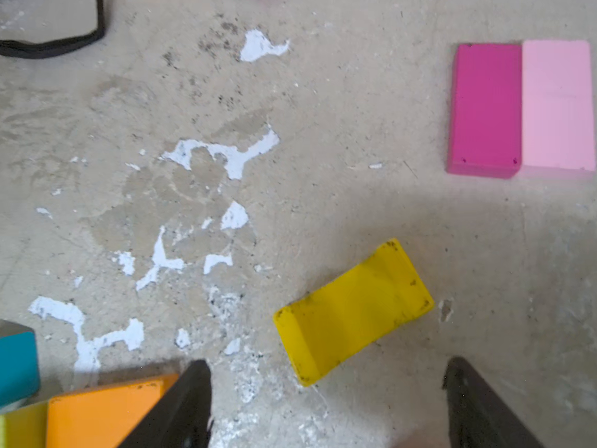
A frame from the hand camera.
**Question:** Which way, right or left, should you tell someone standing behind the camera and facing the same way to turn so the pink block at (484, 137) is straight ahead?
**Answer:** right

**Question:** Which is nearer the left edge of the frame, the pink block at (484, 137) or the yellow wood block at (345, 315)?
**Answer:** the yellow wood block

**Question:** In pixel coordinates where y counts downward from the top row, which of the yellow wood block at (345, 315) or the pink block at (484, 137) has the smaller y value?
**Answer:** the pink block

